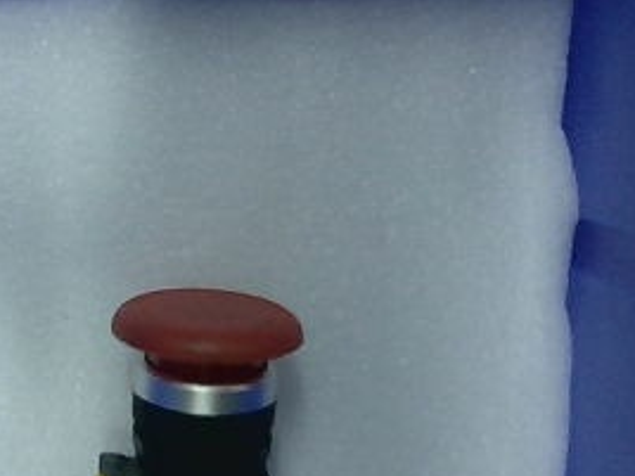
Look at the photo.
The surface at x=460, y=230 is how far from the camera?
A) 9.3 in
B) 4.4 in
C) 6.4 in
A
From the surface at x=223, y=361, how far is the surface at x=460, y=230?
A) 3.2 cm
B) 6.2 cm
B
